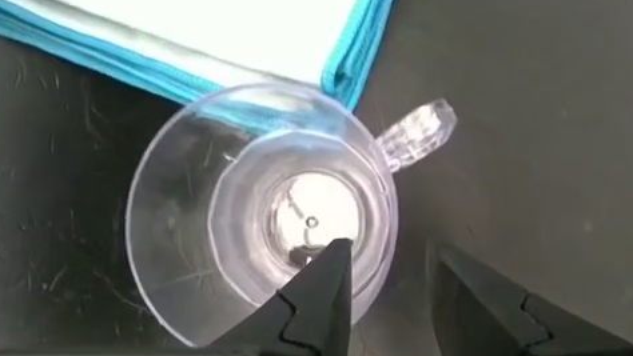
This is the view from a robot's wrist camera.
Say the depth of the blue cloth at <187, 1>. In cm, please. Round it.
20 cm
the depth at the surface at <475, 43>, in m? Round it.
0.19 m
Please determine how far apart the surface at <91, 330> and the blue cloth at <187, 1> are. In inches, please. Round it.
6 in
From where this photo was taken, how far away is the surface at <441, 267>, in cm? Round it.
9 cm
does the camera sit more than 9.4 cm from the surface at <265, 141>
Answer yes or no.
Yes
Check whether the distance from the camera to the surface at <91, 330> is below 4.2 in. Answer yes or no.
No
